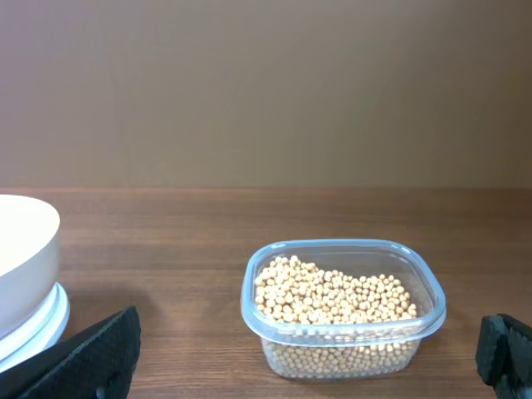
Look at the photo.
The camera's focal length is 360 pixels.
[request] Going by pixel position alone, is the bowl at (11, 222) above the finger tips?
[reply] Yep.
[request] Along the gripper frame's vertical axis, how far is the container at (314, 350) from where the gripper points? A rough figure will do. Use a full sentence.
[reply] For the arm to point straight at the container at (314, 350), its up/down shift in the tool frame is 0.14 metres down.
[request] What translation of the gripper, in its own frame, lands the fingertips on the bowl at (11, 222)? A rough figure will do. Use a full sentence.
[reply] Measured from the fingertips in the gripper's frame, the bowl at (11, 222) lies 0.29 metres left, 0.09 metres down and 0.22 metres forward.
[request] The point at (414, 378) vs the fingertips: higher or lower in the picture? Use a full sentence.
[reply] In the picture, the point at (414, 378) appears lower than the fingertips.
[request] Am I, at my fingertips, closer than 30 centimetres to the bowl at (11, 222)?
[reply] Nope.
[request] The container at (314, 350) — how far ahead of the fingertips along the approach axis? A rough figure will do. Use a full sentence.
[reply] In the gripper's forward direction, the gap from the tips to the container at (314, 350) measures 0.12 metres.
